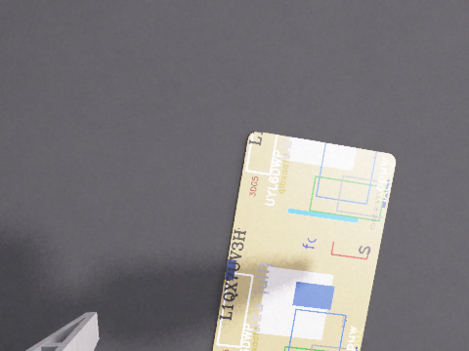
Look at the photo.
Determine the left-right offset of the card located at (303,246) from the fingertips. Use inches. Answer: right by 0.3
Which way to the surface at (355,1) from the tool tip, left or right? Answer: right
Along the approach vector, what's the offset from the TCP to the card located at (303,246), in inches? Leave out the unit. Answer: 2.2
Looking at the wrist camera feed, what's the up/down separation between the card located at (303,246) and the gripper's pointing line, in inches? Answer: up by 0.1
How much more must the gripper move forward for its fingers to be level with the surface at (355,1), in inches? Leave out the unit. Answer: 2.6
